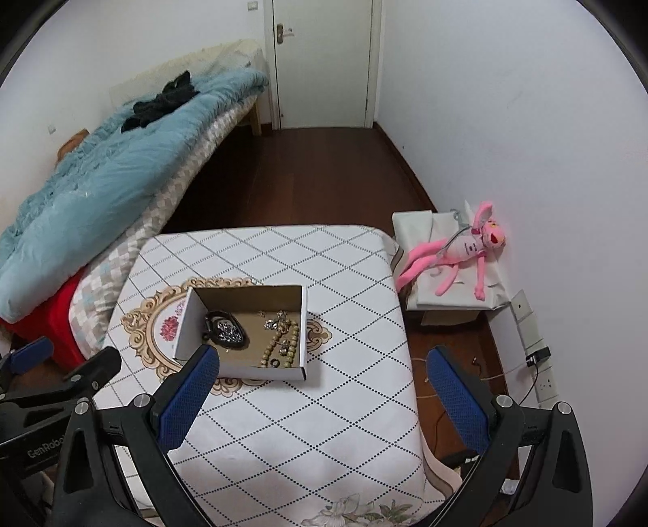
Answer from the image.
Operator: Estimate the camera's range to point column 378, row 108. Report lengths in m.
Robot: 1.773 m.
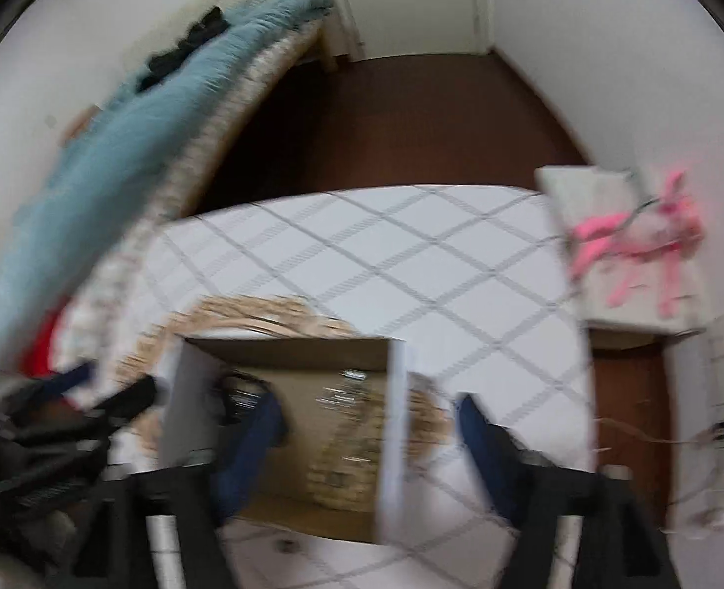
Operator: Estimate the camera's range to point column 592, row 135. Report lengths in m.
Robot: 0.687 m.
